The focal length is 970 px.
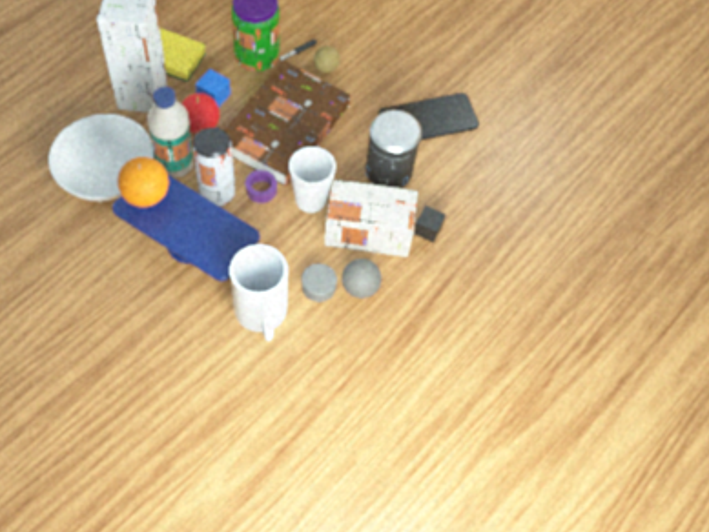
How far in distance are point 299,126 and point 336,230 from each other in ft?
0.67

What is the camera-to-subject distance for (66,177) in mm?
1432

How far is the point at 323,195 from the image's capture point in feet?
4.64

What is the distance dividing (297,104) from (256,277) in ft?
1.02

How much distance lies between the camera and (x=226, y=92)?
1.53 metres

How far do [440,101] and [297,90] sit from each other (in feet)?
0.75

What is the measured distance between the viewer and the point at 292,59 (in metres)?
1.59

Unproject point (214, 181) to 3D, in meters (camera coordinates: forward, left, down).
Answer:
(1.381, 0.202, -0.122)

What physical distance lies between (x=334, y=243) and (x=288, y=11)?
0.46 meters

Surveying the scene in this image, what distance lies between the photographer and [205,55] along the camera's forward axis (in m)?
1.58

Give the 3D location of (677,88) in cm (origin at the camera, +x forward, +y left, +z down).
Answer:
(161.3, -53.1, -29.4)

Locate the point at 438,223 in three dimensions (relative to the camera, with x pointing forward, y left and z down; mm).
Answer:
(1417, -121, -63)

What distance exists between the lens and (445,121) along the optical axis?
153.9cm

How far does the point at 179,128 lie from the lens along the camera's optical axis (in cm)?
136.9

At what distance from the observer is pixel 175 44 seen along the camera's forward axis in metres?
1.56

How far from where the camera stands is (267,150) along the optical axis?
1467 millimetres
